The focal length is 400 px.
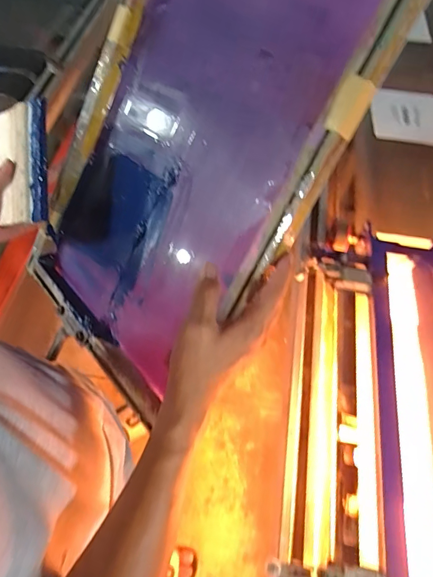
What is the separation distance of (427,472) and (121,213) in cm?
68.0

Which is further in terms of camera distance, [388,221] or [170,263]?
[388,221]

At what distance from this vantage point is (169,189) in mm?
499

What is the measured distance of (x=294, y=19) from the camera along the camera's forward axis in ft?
1.345

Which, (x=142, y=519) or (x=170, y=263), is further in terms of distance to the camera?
(x=170, y=263)

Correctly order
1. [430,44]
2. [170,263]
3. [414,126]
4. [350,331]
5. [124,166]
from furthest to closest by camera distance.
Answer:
[350,331]
[430,44]
[414,126]
[124,166]
[170,263]

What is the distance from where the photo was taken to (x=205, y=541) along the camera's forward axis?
49.15 inches

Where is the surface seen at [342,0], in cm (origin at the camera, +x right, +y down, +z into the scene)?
(11.6, -26.5, 35.9)

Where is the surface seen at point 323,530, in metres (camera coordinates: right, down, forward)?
(0.146, 0.331, 0.582)

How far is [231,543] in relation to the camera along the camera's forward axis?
1.236 m

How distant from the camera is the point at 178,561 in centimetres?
117.9

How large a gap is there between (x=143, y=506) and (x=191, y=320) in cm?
14.6

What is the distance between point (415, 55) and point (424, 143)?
14.30 inches

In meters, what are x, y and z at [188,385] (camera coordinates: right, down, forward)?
(-0.023, 0.080, 0.341)

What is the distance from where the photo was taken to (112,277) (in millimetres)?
561

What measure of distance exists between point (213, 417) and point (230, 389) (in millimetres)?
107

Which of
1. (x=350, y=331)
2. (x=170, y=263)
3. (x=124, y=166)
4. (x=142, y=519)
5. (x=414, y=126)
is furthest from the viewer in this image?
(x=350, y=331)

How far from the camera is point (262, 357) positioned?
4.980 feet

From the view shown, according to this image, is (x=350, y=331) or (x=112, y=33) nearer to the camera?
(x=112, y=33)

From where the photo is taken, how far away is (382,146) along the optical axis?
1.014 metres

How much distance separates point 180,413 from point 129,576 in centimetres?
11.4

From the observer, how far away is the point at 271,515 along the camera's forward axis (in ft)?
4.104

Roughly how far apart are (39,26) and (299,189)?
3.692ft
